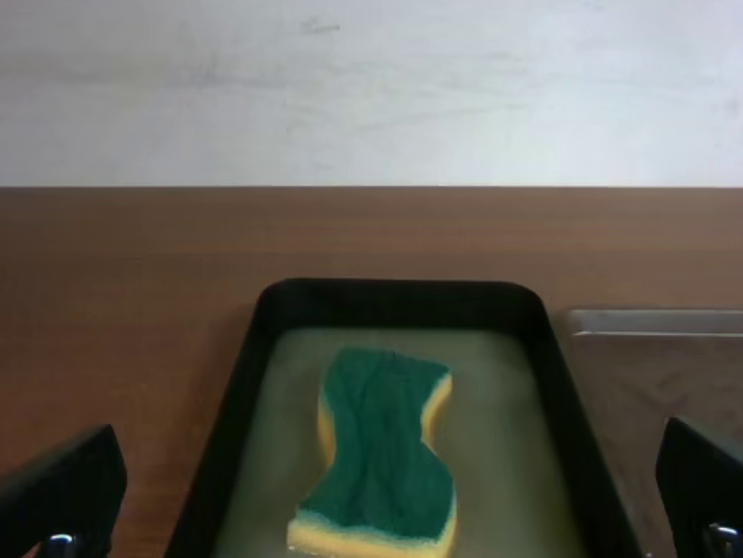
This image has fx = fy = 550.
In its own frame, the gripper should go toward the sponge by 0.7 cm to the left and 13.0 cm down.
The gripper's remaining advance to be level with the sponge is 9.1 cm.
